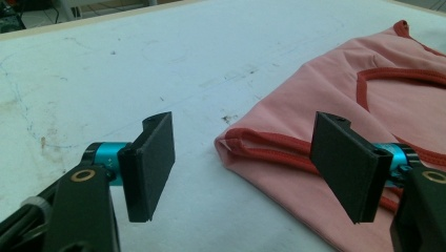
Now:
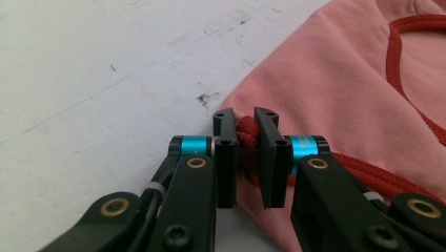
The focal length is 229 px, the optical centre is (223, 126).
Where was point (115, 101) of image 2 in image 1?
hidden
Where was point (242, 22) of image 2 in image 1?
[251, 72]
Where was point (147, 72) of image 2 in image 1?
[186, 102]
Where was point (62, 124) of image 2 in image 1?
[129, 132]
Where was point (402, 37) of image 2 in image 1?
[368, 81]
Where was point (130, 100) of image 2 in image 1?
[175, 118]
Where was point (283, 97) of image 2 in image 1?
[283, 115]
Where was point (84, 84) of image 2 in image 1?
[143, 108]
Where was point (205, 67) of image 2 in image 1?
[226, 100]
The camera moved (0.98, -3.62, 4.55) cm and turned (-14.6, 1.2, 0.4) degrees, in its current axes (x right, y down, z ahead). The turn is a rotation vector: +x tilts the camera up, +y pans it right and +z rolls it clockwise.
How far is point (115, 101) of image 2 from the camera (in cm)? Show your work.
In image 1: hidden, so can't triangulate
Depth by eye ≈ 12.5 cm
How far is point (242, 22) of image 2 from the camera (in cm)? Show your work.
In image 1: (251, 72)
Lens distortion: small
With the camera's turn undone = (251, 72) rotated by (14.6, -1.2, -0.4) degrees = (248, 5)
Disparity in y = 5 - 22 = -17 px
Pixels from centre = 5 - 126 = -121 px
Depth = (focal length * move down - pixels from centre * move ahead) / disparity = (229 * (-3.62) - (-121) * 4.55) / (-17) = (-828.98 - (-550.55)) / (-17) = -278.43 / (-17) = 16.4 cm
